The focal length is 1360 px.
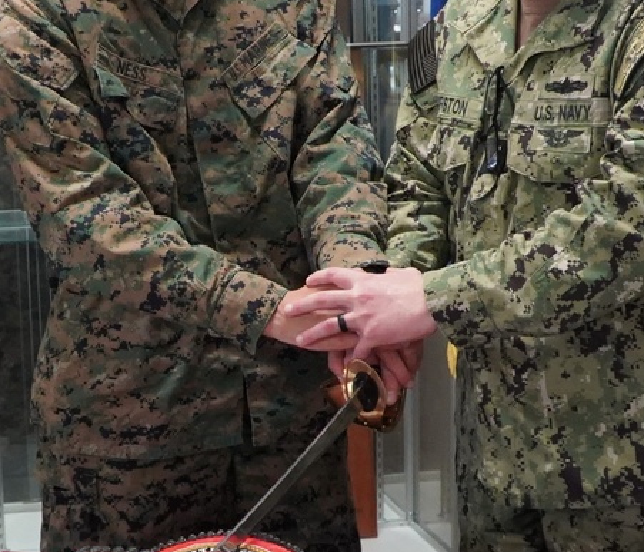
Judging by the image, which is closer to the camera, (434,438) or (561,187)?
(561,187)

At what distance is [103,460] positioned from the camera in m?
1.98

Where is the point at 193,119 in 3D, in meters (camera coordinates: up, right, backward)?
(0.23, -0.19, -1.98)

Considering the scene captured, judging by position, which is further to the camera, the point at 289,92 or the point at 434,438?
the point at 434,438

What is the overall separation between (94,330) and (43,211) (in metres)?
0.23

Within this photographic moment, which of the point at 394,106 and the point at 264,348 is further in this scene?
the point at 394,106

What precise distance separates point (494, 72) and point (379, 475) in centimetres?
142

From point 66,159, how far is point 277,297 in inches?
13.7

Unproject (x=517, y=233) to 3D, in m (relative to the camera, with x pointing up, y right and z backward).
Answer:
(0.05, 0.24, -1.68)

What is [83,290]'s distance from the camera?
6.41 feet

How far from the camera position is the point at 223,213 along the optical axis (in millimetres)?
1977

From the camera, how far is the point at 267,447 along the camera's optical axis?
2.03m

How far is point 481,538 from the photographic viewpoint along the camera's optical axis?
181cm

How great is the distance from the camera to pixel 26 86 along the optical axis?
183 centimetres

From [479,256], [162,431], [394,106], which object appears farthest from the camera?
[394,106]

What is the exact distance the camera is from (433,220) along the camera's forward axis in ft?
6.21

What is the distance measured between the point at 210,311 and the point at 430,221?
33 centimetres

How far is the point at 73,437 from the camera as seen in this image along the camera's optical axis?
78.5 inches

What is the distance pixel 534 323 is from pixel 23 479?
1.57m

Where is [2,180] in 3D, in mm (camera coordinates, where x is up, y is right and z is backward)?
(192, -640, -2692)

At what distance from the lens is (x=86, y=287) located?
1.89 m

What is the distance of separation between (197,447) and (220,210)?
1.15ft

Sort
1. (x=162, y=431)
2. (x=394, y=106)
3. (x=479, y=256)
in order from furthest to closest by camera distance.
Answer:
1. (x=394, y=106)
2. (x=162, y=431)
3. (x=479, y=256)
